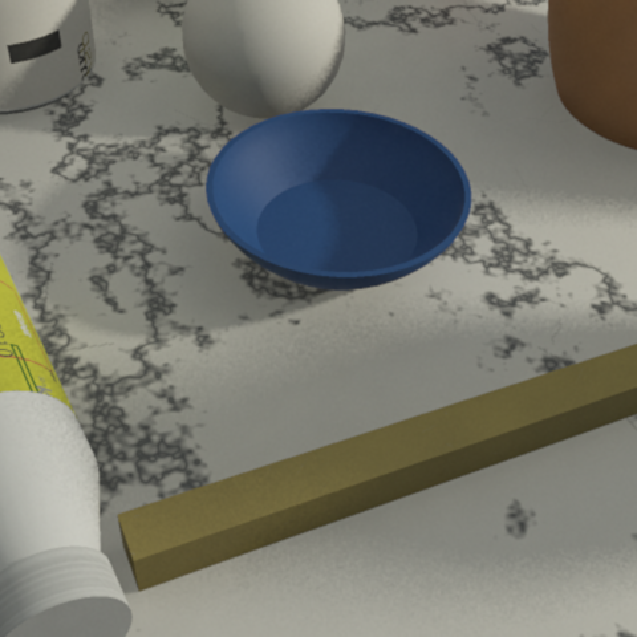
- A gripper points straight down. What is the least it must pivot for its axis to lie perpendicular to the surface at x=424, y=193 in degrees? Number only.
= 48
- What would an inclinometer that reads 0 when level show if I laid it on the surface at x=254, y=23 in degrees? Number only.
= 50
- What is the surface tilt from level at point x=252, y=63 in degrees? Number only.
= 77
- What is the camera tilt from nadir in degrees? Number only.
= 44
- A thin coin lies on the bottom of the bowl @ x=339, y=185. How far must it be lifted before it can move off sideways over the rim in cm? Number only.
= 1.8
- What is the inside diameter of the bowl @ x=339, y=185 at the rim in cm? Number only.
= 7.7
